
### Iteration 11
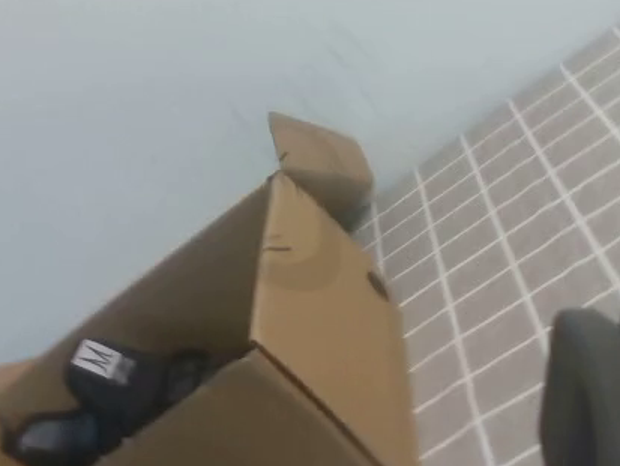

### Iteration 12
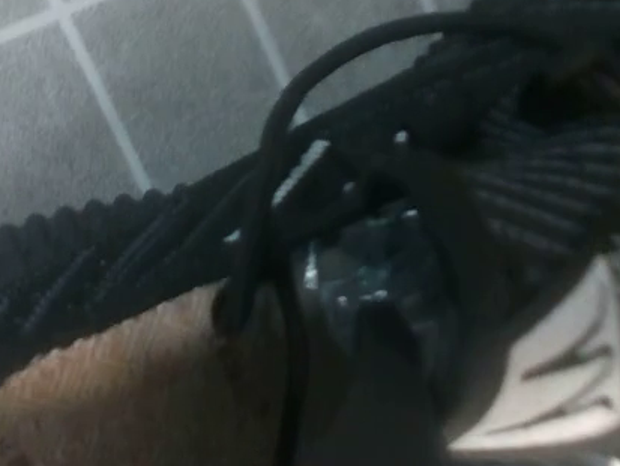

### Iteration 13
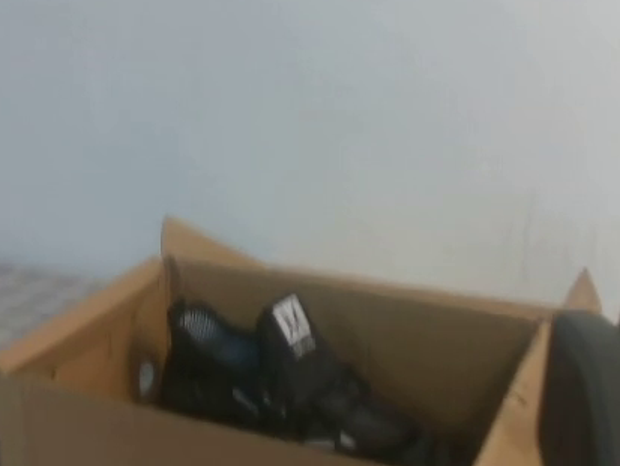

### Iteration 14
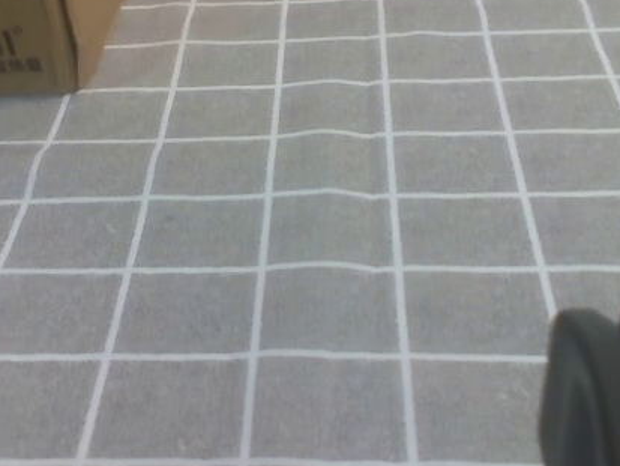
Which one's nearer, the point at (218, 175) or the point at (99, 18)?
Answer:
The point at (218, 175)
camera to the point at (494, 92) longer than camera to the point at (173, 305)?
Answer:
Yes
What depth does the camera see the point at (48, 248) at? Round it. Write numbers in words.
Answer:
Thirty-three centimetres
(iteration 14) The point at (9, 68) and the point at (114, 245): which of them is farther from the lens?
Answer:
The point at (9, 68)
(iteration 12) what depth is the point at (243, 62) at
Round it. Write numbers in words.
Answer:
Twenty centimetres
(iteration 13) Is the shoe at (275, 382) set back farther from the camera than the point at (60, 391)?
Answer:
Yes
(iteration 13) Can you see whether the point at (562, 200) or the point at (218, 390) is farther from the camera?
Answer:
The point at (562, 200)
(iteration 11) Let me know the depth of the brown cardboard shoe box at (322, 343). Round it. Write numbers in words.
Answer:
Forty-seven centimetres
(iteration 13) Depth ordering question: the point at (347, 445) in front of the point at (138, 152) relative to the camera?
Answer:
Yes
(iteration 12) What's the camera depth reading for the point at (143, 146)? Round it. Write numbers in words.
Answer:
Twenty centimetres
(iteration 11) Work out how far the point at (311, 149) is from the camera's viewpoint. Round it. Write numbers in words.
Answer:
Sixty-six centimetres
